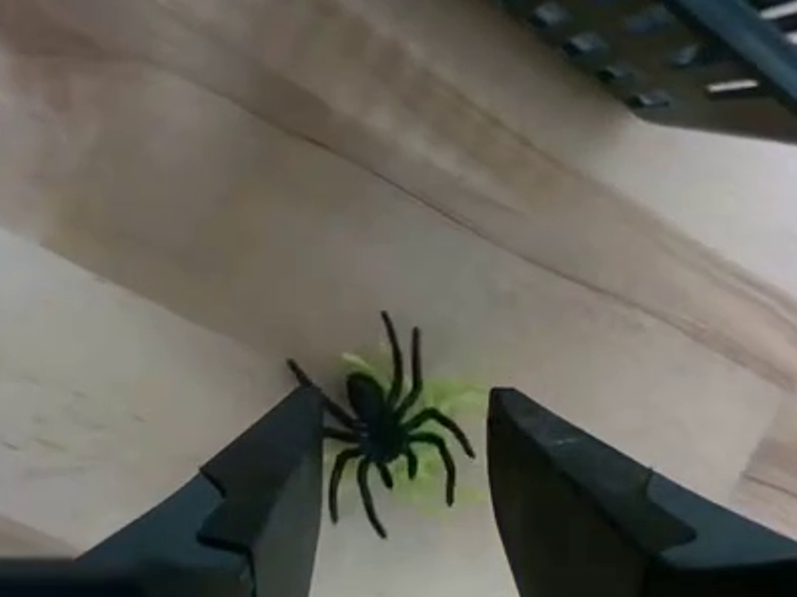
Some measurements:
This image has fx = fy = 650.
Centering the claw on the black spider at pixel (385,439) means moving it 0.005 m to the left and 0.007 m down.
